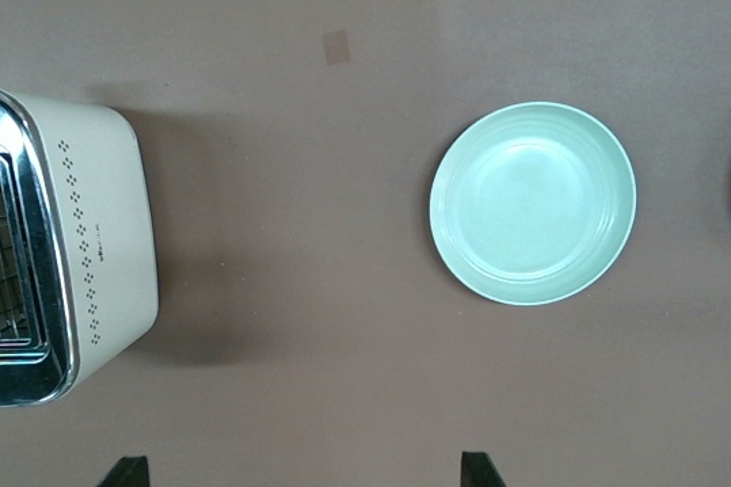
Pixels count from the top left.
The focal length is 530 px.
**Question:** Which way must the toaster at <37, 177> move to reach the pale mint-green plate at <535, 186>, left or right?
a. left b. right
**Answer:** b.

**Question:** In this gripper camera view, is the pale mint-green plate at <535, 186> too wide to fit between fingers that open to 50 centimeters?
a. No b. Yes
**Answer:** a.

